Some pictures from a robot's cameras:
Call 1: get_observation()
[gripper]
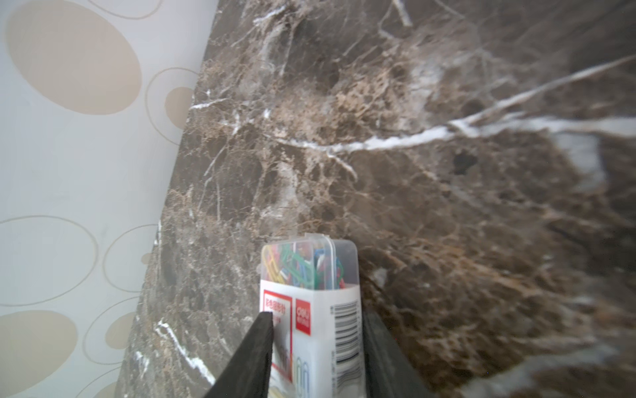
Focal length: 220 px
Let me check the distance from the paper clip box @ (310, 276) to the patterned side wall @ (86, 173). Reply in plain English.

Around 347mm.

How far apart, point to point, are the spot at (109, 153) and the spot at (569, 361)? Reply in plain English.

Somewhere around 418mm.

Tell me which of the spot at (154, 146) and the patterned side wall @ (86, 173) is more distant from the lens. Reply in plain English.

The spot at (154, 146) is deeper.

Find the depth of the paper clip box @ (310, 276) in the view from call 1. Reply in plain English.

About 85mm.

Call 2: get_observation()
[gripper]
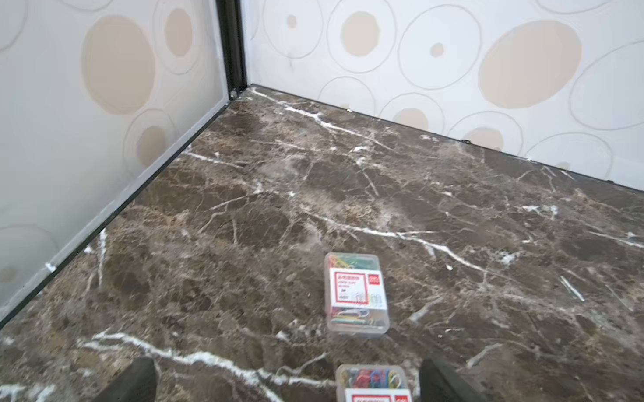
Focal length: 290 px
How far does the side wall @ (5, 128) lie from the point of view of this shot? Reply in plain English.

The depth is 238mm.

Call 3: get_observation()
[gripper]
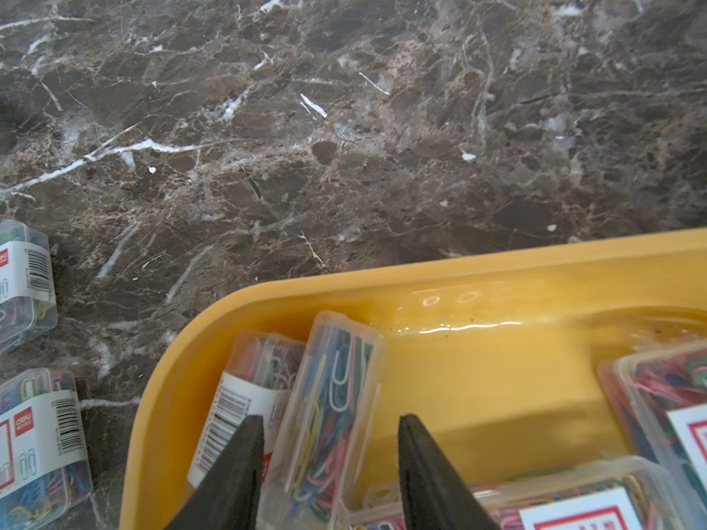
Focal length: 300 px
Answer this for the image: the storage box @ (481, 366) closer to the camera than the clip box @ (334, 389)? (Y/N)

N

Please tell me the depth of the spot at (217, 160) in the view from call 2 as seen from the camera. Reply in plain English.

Looks like 389mm.

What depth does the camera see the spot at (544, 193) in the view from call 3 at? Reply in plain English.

Maybe 170mm.

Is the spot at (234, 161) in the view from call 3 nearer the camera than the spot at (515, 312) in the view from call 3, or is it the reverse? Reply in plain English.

The spot at (515, 312) in the view from call 3 is nearer.

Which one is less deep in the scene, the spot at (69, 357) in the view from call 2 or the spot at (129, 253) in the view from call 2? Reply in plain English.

It's the spot at (69, 357) in the view from call 2.

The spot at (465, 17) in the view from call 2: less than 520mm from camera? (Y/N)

Y

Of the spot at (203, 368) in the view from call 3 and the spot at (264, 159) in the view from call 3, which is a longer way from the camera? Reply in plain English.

The spot at (264, 159) in the view from call 3 lies farther out.

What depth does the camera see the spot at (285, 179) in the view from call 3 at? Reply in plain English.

Looks like 185mm.

